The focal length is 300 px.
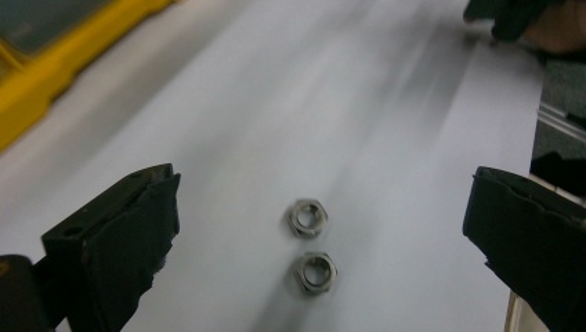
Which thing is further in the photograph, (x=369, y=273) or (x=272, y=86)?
(x=272, y=86)

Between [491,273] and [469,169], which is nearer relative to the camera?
[491,273]

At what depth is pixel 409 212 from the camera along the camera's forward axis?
19.8 cm

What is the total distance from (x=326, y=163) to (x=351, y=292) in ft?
0.272

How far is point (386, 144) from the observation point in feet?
0.719

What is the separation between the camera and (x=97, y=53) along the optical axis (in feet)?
0.741

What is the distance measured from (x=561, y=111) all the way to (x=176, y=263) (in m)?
1.530

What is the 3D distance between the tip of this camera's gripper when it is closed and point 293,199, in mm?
82

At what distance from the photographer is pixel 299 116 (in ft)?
0.726

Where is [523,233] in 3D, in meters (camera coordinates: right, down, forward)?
(0.057, 0.016, 0.073)

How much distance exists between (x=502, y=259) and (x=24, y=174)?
24.2 cm

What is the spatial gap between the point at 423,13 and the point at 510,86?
0.105 meters

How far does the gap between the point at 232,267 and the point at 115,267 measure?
0.114 m

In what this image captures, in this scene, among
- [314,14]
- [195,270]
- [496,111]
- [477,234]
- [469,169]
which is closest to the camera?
[477,234]

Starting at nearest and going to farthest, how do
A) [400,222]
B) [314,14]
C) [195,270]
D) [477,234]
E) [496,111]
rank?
1. [477,234]
2. [195,270]
3. [400,222]
4. [496,111]
5. [314,14]

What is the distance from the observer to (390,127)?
22.6 cm

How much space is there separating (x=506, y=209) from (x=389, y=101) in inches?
6.77

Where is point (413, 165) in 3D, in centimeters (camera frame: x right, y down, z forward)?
(8.6, -0.1, 21.4)

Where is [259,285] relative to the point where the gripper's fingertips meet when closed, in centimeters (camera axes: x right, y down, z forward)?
(-2.9, 6.0, 5.5)

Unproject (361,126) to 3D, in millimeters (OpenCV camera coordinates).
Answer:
(51, -30, 224)

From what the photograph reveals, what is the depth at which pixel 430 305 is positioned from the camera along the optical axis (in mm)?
175

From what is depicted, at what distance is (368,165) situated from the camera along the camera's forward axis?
21.0cm

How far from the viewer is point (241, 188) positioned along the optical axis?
193 millimetres

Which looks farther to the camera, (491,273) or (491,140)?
(491,140)

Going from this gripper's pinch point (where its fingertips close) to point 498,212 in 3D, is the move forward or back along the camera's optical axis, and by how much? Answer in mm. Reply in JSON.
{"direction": "back", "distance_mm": 33}

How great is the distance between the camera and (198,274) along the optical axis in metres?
0.168

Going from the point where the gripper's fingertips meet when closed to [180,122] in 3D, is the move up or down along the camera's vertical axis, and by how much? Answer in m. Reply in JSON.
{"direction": "up", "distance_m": 0.038}
